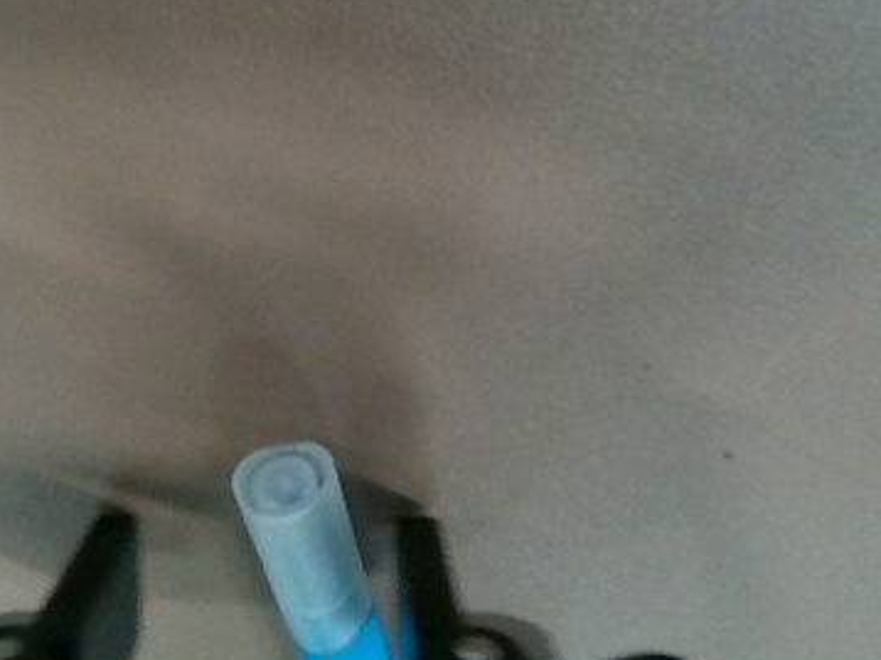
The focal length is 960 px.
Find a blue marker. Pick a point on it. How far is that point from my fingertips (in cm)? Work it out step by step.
Where the fingertips would meet: at (275, 572), depth ≈ 16.4 cm
Blue marker: at (286, 486), depth ≈ 13.6 cm
Ahead = object depth − fingertip depth = 13.6 − 16.4 = -2.8 cm
Right of the fingertips ≈ 0.3 cm
Down from the fingertips ≈ -2.3 cm
Total distance = √(ahead² + right² + down²) = √((-2.8)² + 0.3² + (-2.3)²) = 3.6 cm
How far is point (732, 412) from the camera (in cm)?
14.2
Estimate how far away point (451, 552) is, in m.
0.16
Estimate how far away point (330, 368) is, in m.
0.13
